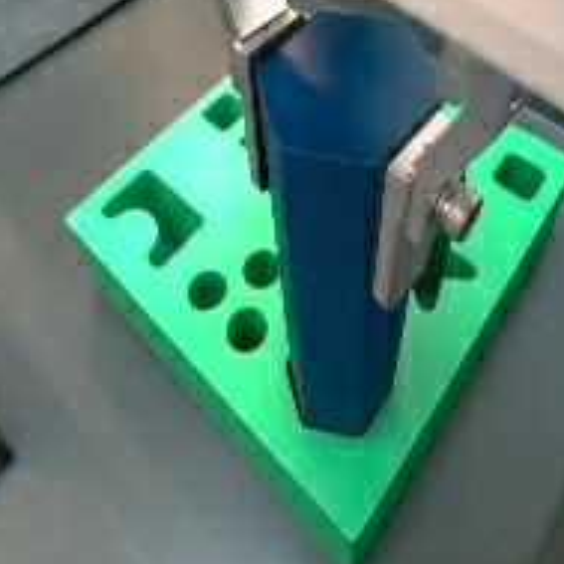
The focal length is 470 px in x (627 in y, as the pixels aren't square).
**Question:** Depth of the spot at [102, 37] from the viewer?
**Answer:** Somewhere near 50.1 centimetres.

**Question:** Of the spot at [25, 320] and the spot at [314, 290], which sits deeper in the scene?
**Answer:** My answer is the spot at [25, 320].

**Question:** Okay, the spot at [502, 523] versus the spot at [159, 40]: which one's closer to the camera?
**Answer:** The closer one is the spot at [502, 523].

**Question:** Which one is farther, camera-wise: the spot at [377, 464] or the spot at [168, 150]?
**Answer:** The spot at [168, 150], I'd say.

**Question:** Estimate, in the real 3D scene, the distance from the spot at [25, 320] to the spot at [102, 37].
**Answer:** That's roughly 27.3 centimetres.

